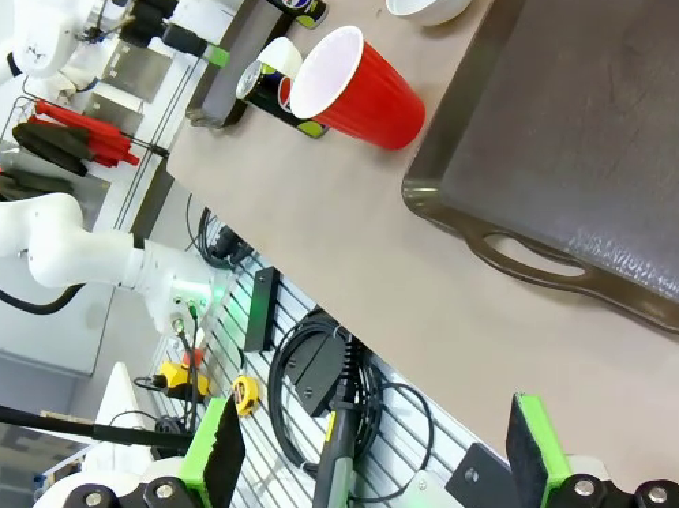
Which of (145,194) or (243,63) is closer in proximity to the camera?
(243,63)

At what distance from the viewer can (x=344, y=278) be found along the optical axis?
48.7 centimetres

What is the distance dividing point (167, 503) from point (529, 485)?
8.1 centimetres

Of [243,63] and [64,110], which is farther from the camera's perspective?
[64,110]

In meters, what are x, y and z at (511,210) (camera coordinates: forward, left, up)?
(0.360, -0.131, 0.034)

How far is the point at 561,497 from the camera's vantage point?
8.2 cm

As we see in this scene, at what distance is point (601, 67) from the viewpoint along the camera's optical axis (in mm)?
327

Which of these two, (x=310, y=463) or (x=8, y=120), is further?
(x=8, y=120)

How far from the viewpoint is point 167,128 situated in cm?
387.0

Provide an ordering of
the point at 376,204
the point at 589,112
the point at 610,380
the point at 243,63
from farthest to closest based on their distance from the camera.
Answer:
the point at 243,63 → the point at 376,204 → the point at 589,112 → the point at 610,380

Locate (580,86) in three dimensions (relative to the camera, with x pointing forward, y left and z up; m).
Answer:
(0.339, -0.186, 0.132)

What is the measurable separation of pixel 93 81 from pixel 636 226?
409.5 cm

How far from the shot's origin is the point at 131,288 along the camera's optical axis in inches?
37.25

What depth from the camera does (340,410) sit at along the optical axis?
578 millimetres

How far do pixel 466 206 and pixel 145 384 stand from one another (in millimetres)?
778

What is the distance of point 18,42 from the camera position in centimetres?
54.2

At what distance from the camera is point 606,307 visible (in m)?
0.283

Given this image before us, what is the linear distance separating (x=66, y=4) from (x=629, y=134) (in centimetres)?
67.5

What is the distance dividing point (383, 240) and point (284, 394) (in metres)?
0.379

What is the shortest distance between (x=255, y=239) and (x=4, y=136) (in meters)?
3.849

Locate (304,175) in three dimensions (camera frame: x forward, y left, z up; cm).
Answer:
(60.5, 4.3, 9.8)

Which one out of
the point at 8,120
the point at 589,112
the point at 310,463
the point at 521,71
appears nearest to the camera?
the point at 589,112

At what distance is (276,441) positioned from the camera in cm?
72.0
